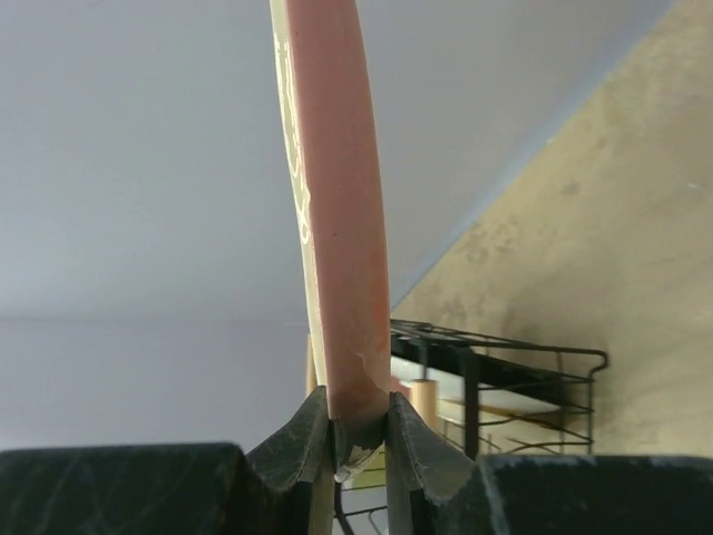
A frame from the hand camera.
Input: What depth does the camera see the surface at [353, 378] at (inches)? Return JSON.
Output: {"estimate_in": 4.3}
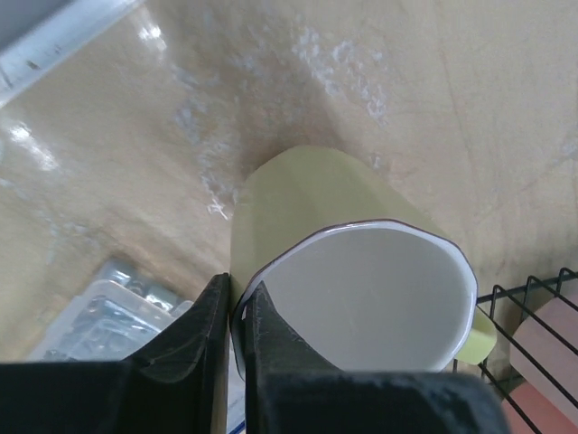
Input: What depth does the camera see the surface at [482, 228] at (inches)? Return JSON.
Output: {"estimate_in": 11.4}
